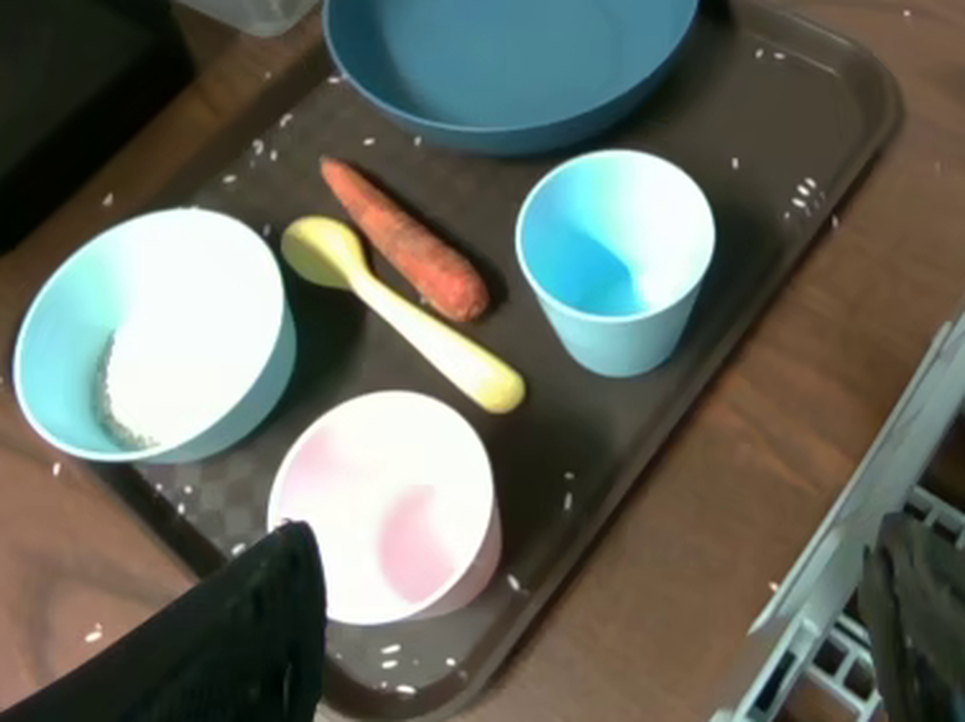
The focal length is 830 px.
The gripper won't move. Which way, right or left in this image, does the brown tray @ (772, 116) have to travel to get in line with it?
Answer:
left
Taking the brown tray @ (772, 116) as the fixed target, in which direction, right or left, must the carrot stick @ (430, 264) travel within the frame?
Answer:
right
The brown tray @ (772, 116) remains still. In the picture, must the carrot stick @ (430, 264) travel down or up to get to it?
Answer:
up
